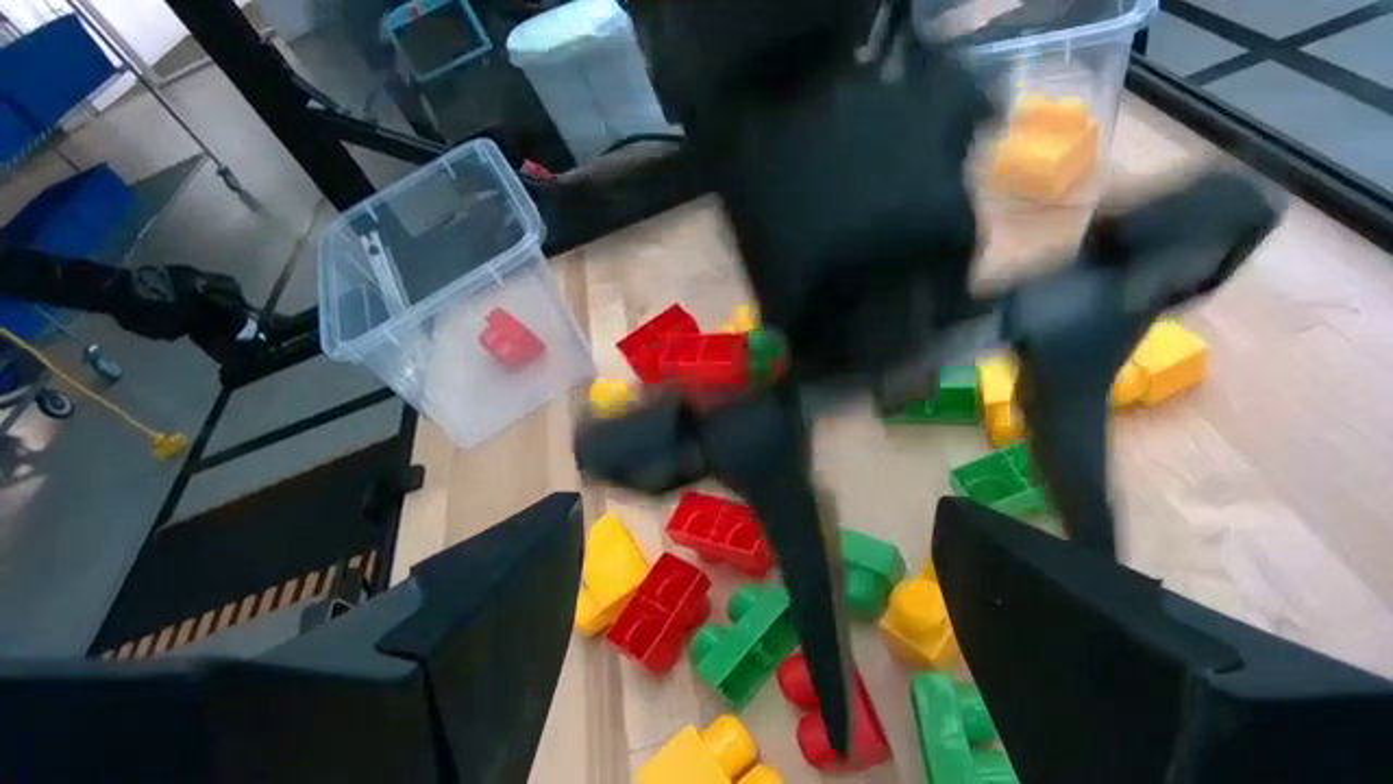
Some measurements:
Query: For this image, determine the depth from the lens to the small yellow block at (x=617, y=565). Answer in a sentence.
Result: The distance between the lens and the small yellow block at (x=617, y=565) is 44.2 cm.
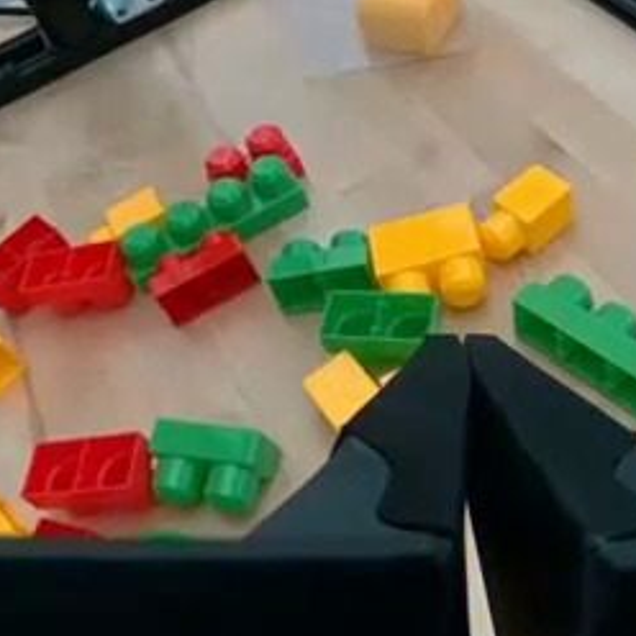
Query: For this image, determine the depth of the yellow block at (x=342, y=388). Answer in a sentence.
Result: The distance between the lens and the yellow block at (x=342, y=388) is 43.8 cm.
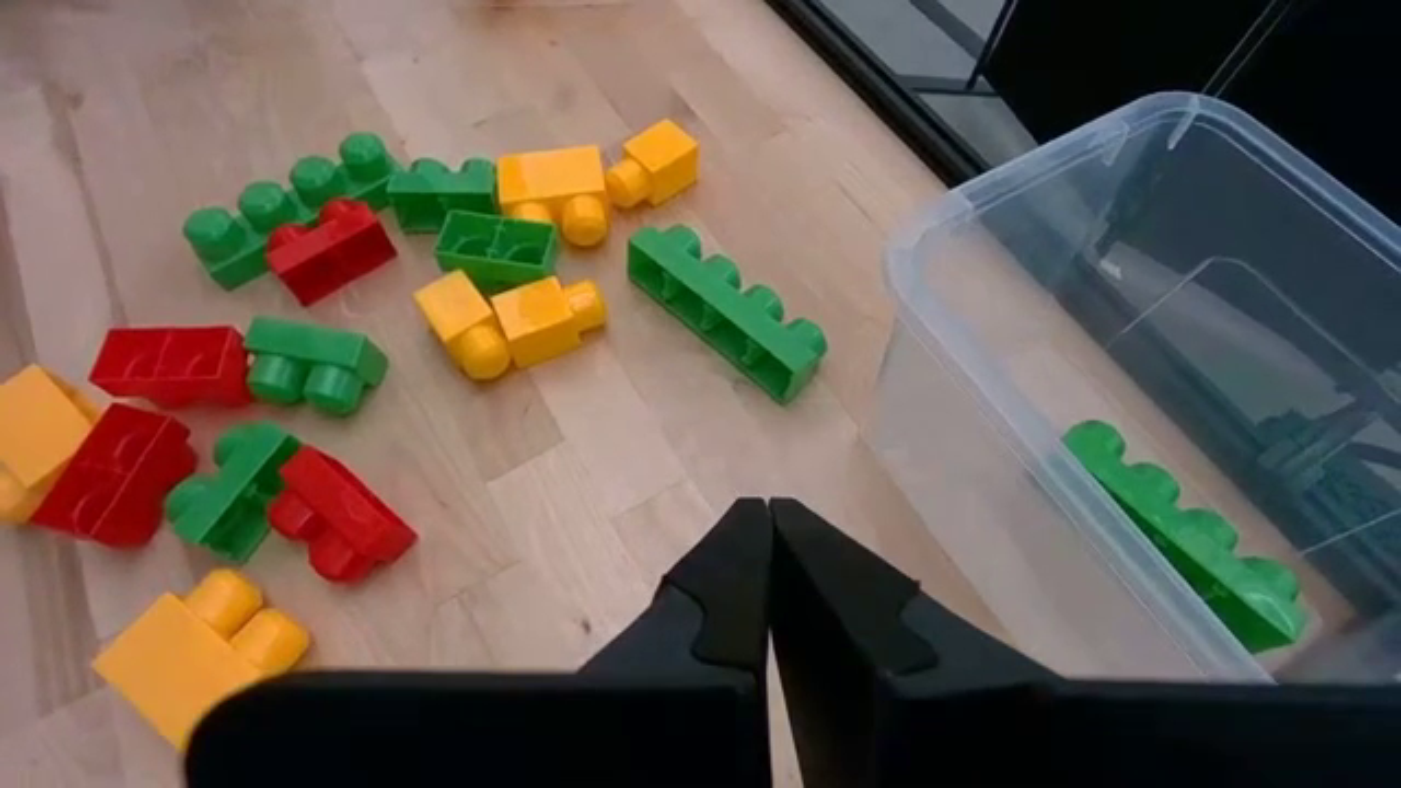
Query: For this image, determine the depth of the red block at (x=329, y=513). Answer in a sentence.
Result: The distance between the lens and the red block at (x=329, y=513) is 32.8 cm.
